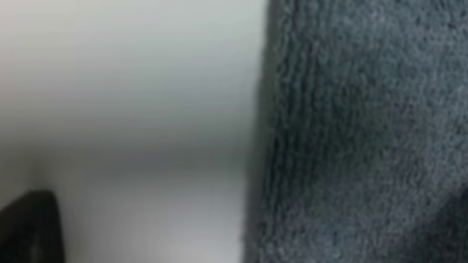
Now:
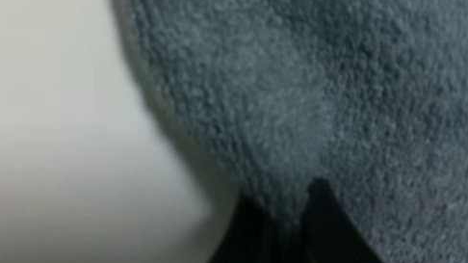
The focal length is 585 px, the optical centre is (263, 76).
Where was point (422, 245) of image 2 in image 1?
out of view
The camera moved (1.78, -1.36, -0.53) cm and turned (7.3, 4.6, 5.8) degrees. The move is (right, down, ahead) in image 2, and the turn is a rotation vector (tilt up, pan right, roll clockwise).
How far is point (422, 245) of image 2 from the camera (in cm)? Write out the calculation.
Match in image 1: out of view, so can't triangulate
Estimated depth ≈ 12.5 cm
